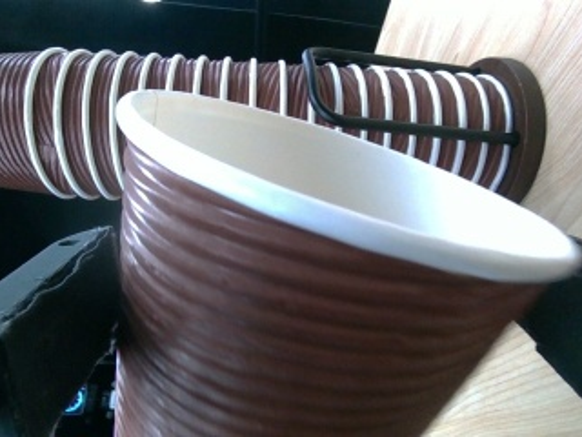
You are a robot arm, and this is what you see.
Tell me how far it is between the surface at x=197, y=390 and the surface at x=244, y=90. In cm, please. 17.7
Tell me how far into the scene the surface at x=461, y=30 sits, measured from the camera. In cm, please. 30.3
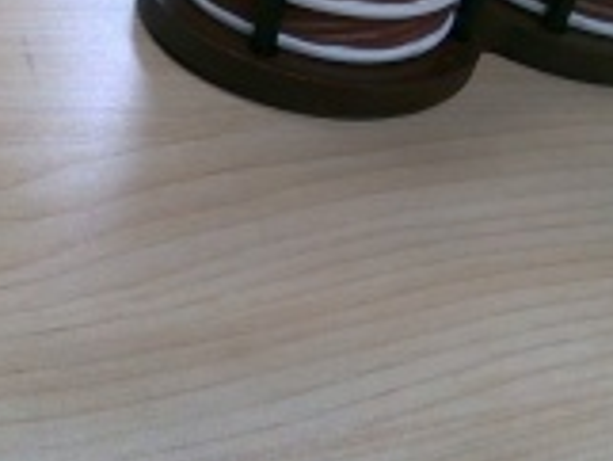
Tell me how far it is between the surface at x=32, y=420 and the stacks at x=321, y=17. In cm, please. 12.7
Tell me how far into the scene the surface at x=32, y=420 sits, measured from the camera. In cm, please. 14.0
